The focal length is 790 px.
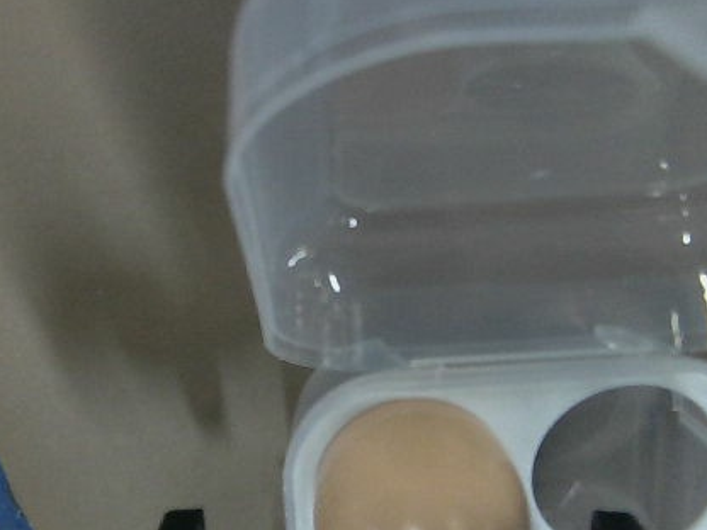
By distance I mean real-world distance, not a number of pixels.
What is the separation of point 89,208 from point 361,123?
6.7 centimetres

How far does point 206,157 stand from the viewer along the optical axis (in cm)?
18.3

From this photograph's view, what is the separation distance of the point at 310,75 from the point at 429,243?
48 millimetres

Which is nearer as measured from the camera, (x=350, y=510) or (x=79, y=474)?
(x=350, y=510)

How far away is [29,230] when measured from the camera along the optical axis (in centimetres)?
18.4

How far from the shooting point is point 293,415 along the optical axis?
196 mm

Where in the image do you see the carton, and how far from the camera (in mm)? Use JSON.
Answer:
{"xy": [517, 389], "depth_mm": 158}

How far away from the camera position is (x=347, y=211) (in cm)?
18.6

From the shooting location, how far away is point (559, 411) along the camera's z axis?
0.16m

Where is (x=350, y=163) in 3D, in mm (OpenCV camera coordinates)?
(-1, -24, 185)

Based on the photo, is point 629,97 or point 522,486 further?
point 629,97

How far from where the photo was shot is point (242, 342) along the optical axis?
0.631ft

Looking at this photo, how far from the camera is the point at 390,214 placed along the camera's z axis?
0.19m

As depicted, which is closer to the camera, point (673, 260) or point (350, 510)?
point (350, 510)

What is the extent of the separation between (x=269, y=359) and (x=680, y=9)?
0.412ft

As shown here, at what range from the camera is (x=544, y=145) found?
18.7 centimetres

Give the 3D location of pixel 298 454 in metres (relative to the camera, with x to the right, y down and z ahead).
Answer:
(-0.011, 0.039, 0.159)
